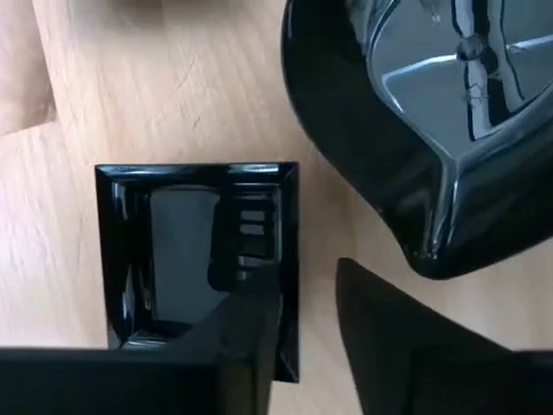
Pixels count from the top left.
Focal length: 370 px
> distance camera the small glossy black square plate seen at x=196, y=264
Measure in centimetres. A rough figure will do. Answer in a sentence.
The small glossy black square plate seen at x=196, y=264 sits about 11 cm away.
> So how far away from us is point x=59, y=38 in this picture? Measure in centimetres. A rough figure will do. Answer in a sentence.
Its depth is about 12 cm.
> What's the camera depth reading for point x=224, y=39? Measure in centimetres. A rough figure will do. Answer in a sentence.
The depth is 11 cm.
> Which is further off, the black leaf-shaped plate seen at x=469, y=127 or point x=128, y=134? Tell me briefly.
Farther: point x=128, y=134
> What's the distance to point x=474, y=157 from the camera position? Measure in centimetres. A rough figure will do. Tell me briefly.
Close to 8 cm.
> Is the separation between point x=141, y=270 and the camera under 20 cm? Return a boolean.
true
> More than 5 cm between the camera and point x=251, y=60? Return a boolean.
true
